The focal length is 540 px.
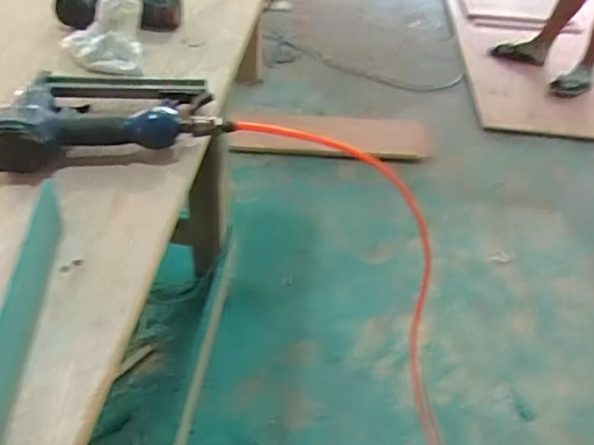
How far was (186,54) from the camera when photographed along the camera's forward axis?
0.810 m

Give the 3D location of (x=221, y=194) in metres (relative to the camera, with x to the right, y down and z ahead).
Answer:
(-0.203, -0.076, 1.431)

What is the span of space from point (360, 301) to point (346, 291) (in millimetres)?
50

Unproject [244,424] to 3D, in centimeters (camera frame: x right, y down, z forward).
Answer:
(-11.7, 45.1, 118.7)

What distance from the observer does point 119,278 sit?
47.2 cm

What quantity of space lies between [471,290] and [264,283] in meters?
0.585

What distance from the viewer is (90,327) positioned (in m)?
0.429

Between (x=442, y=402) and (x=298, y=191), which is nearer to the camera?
(x=442, y=402)

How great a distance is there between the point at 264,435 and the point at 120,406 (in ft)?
1.087

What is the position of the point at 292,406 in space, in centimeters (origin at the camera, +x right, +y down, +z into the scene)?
(-1.2, 42.4, 122.9)

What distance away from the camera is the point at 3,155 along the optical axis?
539mm

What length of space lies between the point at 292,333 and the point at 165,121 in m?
0.967

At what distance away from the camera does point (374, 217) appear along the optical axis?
168.3 centimetres

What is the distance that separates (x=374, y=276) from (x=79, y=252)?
1.200 meters

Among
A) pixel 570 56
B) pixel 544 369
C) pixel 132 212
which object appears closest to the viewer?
pixel 132 212

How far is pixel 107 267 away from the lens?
1.570 ft

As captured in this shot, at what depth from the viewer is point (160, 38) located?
0.804 meters

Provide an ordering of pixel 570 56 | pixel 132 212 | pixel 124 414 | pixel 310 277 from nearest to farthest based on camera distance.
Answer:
pixel 132 212 → pixel 124 414 → pixel 310 277 → pixel 570 56

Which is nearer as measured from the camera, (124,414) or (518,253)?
(124,414)

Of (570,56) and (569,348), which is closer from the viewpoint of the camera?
(569,348)

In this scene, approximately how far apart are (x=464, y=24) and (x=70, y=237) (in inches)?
91.45

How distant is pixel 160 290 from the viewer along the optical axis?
1.441 metres

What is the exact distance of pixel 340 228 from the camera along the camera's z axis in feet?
5.492
